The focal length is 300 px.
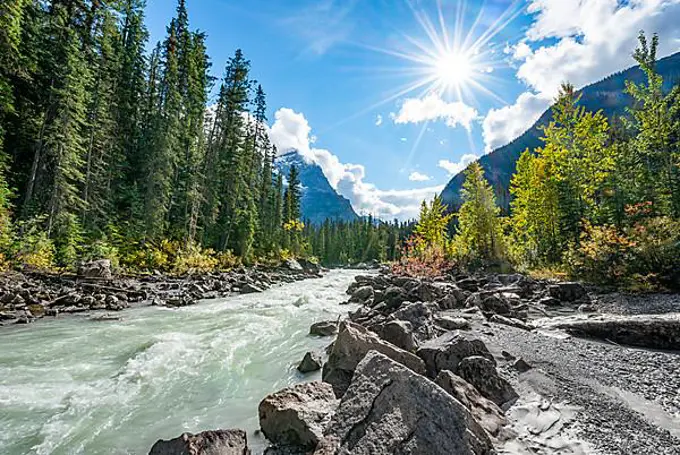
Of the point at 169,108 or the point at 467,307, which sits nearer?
the point at 467,307

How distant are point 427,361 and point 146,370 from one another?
519 cm

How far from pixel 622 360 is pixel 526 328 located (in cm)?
232

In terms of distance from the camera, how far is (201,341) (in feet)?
25.5

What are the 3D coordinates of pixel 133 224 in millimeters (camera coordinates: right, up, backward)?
(-14862, 216, -21656)

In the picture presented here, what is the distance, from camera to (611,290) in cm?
1036

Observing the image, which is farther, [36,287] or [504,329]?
[36,287]

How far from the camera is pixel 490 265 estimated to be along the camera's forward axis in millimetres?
23219

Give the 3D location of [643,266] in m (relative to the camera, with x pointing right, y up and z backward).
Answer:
(9.98, -1.28, -9.90)

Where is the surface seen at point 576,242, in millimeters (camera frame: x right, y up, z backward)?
(13251, -840, -16859)

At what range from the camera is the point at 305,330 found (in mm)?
9242

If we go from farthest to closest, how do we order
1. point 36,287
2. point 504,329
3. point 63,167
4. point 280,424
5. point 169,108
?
point 169,108, point 63,167, point 36,287, point 504,329, point 280,424

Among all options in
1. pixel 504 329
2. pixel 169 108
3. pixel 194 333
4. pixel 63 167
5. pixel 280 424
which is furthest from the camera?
pixel 169 108

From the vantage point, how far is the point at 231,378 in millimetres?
5617

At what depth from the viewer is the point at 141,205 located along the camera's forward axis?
23.0 meters

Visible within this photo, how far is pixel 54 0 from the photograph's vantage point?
19562mm

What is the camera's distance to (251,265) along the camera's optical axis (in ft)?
104

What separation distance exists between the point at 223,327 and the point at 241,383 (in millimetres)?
4177

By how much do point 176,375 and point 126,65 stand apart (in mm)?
32035

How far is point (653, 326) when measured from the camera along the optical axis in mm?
5652

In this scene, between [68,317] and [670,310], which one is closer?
[670,310]

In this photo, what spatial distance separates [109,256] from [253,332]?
13.2 metres

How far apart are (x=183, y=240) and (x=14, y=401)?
22.0 metres
